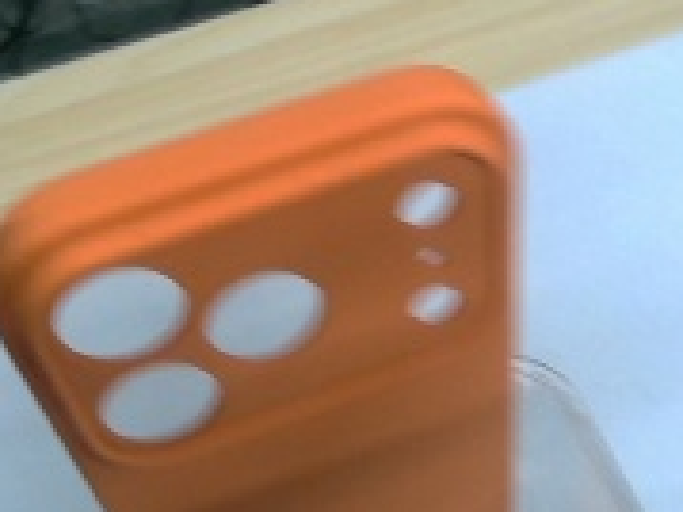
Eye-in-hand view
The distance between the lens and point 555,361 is 25.2 centimeters.
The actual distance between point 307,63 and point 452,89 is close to 23.8 centimeters.
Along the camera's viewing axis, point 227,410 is 13.2 centimeters out.
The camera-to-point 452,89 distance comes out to 11.1 centimeters.
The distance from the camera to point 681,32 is 31.3 centimeters.
